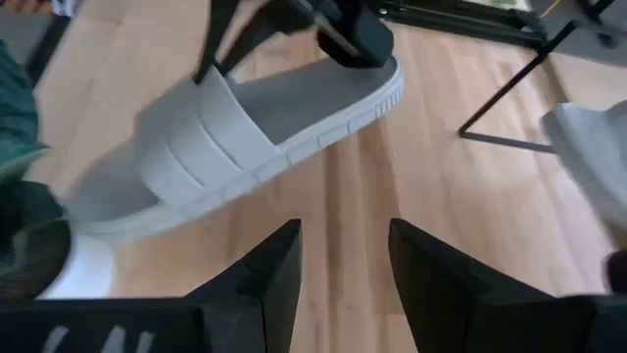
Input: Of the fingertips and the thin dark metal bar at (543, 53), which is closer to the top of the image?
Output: the thin dark metal bar at (543, 53)
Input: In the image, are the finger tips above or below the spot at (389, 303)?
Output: above
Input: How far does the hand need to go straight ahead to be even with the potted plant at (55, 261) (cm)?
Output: about 7.6 centimetres
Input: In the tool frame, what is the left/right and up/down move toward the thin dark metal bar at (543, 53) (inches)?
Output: right by 8.6 inches / up by 2.4 inches
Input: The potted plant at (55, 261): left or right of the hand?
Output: left
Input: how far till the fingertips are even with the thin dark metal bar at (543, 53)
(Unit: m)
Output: about 0.251 metres
